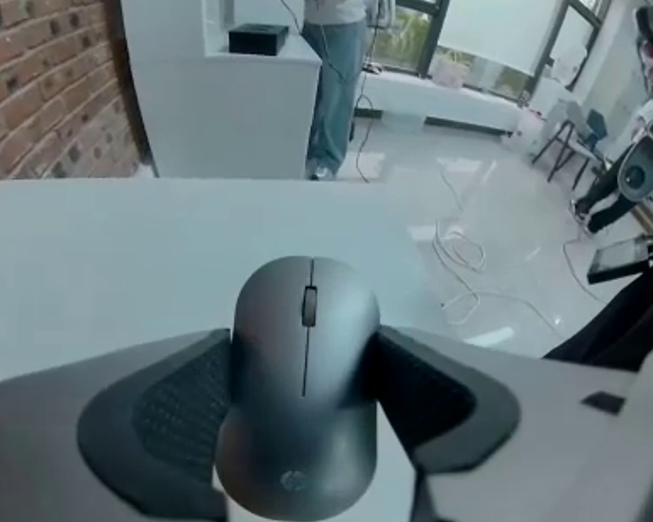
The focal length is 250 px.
**Question:** In this picture, how far from the camera is the dark grey matte computer mouse at (x=307, y=383) in centimetres?
**Answer:** about 8.2 cm

**Question:** Between the point at (x=204, y=207) and the dark grey matte computer mouse at (x=307, y=383), what's the distance in centimetres?
**Answer:** about 23.0 cm

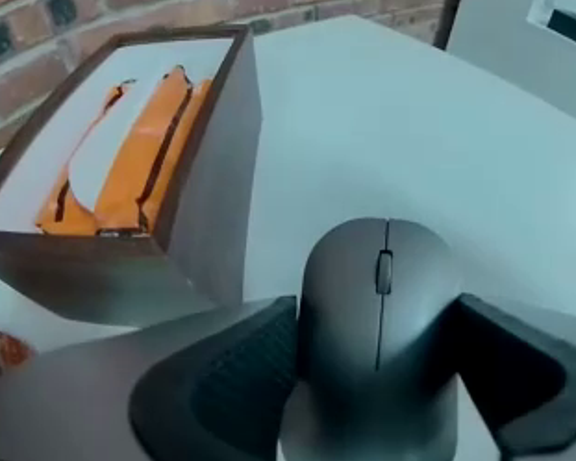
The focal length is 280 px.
**Question:** In this picture, how far from the camera is the white table at (x=415, y=134) in centimetres?
**Answer:** about 24.9 cm

**Question:** Between the white table at (x=415, y=134) and the point at (x=541, y=241), what's the distance in centimetres?
**Answer:** about 16.0 cm

